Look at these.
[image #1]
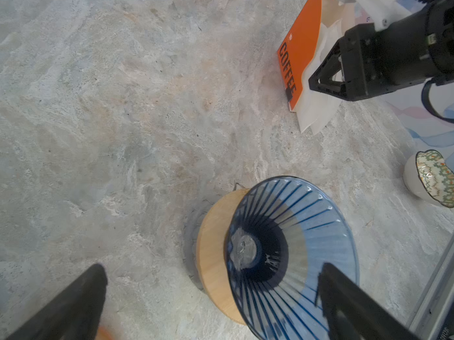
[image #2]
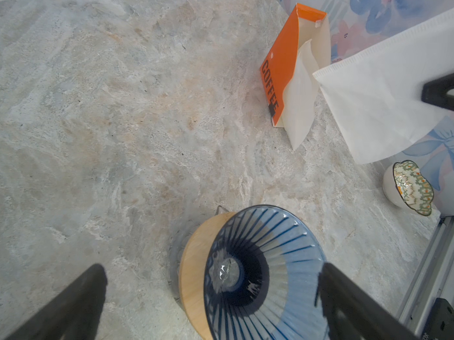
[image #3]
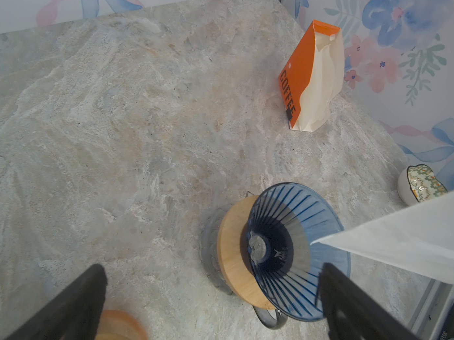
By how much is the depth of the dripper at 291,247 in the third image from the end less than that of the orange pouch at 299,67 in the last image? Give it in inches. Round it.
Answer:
9 inches
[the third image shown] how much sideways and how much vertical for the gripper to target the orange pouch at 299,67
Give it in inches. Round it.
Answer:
Right: 7 inches and up: 1 inch
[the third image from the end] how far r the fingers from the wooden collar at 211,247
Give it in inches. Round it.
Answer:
3 inches
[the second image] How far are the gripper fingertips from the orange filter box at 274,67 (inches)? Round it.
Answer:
14 inches
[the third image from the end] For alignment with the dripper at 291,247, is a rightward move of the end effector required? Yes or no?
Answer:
Yes
